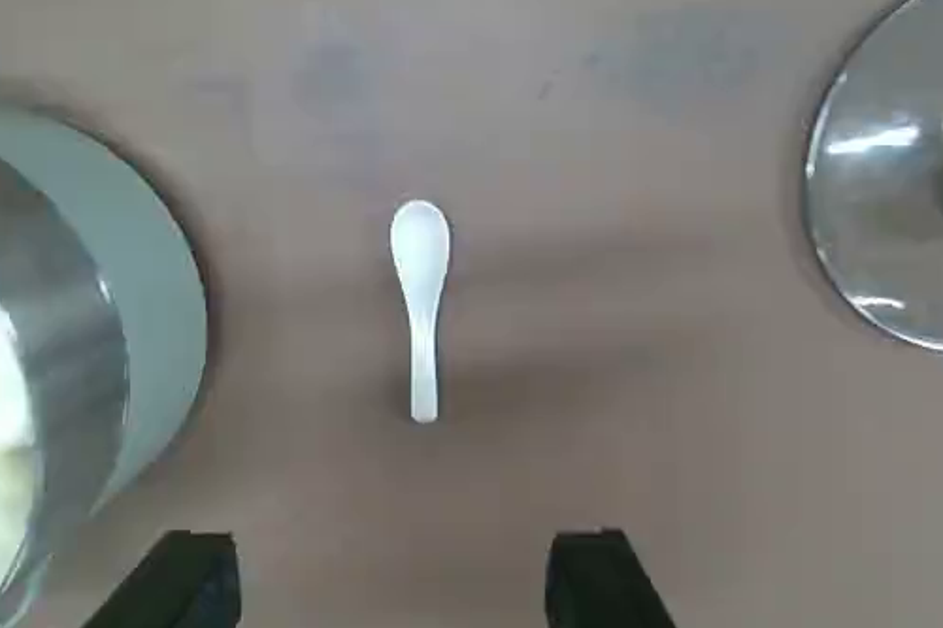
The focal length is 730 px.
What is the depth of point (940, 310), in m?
0.47
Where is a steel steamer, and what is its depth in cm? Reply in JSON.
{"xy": [121, 312], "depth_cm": 33.9}
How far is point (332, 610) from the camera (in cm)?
52.0
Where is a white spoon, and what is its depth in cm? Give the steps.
Location: (423, 312)
Edge pixels: (420, 200), (420, 423)
Span in pixels = 423 - 200 = 223 px
Actual span ~ 14.6 cm
Depth = focal length * actual span / span in pixels = 730 * 14.6 / 223 = 47.8 cm
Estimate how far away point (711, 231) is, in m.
0.46
